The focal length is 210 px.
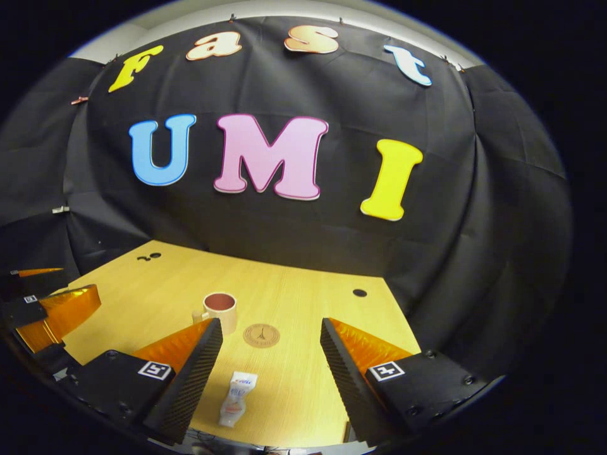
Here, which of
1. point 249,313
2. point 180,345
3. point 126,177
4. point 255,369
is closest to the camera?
point 180,345

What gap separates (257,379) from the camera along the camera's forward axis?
27.6cm

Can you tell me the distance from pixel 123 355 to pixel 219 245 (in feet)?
2.567

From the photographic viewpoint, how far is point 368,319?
515 mm

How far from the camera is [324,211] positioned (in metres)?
0.688

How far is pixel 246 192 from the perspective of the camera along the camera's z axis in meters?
0.659

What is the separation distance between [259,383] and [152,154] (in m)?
0.875

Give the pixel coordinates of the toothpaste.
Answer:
[239,391]

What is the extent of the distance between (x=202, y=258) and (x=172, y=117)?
65.3cm

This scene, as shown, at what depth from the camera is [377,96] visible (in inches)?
19.81

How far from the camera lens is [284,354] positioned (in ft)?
1.174

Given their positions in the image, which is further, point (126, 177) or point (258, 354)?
point (126, 177)

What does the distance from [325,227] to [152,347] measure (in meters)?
0.666

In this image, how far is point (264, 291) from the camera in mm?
605

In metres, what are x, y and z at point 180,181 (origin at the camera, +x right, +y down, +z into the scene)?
(-0.449, -0.203, 0.636)

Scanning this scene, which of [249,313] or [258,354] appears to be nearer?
[258,354]

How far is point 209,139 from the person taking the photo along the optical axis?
56.6cm

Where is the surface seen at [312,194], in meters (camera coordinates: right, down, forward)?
(0.032, -0.121, 0.660)

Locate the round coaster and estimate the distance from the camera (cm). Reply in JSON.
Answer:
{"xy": [262, 335], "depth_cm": 40.7}
